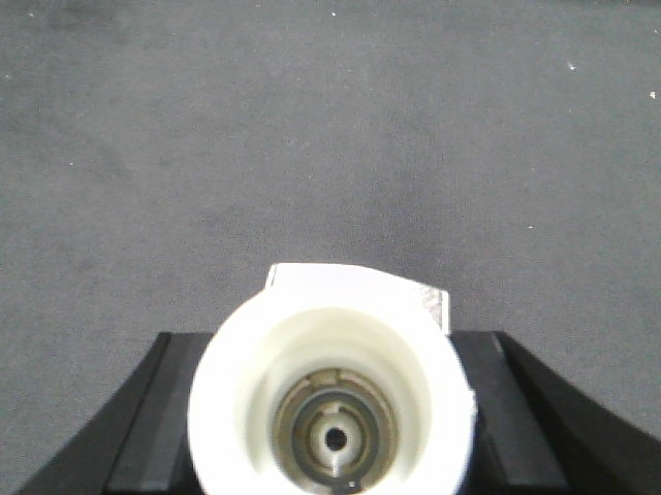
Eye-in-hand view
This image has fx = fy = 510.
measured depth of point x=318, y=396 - 0.104 m
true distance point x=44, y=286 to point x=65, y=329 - 0.053 m
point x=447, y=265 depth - 0.494 m
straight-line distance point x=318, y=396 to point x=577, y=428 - 0.048 m
